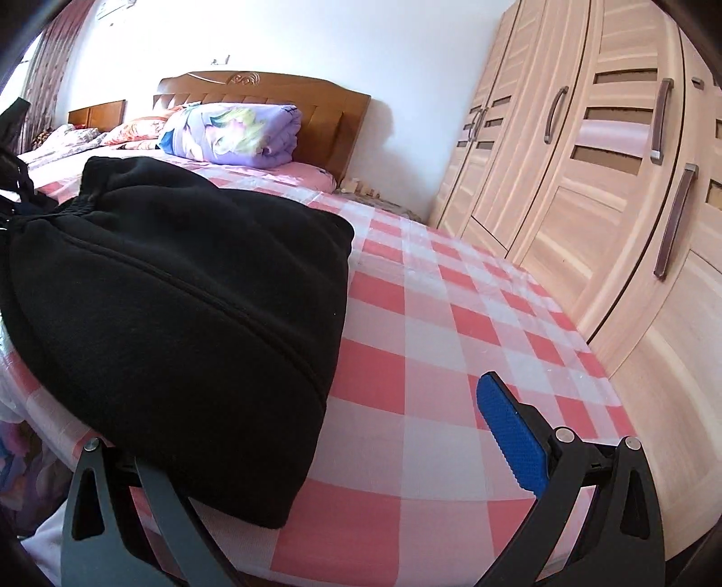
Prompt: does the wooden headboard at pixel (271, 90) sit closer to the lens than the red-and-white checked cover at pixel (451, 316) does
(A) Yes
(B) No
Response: (B) No

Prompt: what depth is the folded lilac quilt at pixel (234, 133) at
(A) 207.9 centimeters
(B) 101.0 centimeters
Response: (B) 101.0 centimeters

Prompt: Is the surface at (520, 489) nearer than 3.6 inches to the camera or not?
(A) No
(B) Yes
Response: (A) No

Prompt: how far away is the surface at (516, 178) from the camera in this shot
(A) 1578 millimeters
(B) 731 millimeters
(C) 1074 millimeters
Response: (B) 731 millimeters

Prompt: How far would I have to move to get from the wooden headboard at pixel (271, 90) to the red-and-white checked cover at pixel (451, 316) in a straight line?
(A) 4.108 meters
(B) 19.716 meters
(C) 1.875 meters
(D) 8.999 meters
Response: (C) 1.875 meters

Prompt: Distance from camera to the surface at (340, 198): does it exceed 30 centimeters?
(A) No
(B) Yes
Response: (B) Yes

